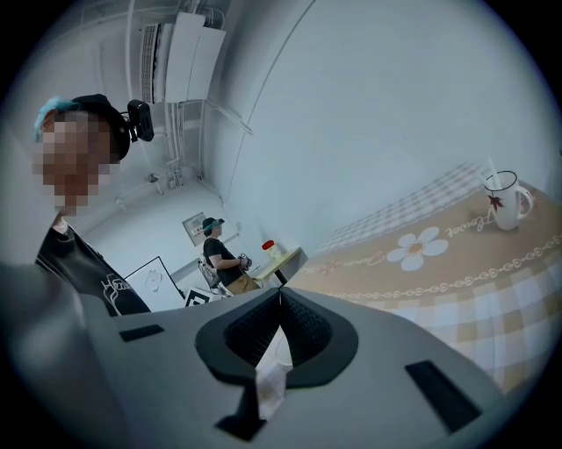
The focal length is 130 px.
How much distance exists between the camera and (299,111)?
76.2 centimetres

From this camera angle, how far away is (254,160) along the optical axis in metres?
1.331

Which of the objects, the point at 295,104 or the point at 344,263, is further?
the point at 295,104

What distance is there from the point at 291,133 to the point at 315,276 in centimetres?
99.3

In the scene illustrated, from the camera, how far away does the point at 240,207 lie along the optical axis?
6.803 ft

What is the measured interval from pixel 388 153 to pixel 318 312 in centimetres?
84.2

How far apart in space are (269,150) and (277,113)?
33.6cm

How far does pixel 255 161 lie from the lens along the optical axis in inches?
52.12

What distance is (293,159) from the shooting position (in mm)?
1007

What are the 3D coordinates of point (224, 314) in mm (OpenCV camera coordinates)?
(-36, 58, 71)

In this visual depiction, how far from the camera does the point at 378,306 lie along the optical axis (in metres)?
0.216

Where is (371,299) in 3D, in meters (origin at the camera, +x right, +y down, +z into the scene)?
(0.210, 0.177, 0.244)

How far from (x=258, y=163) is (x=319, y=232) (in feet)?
3.064

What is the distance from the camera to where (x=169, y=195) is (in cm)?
209.5

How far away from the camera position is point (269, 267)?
1.504m

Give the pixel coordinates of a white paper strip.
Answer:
[271, 381]

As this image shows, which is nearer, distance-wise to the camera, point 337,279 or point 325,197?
point 337,279
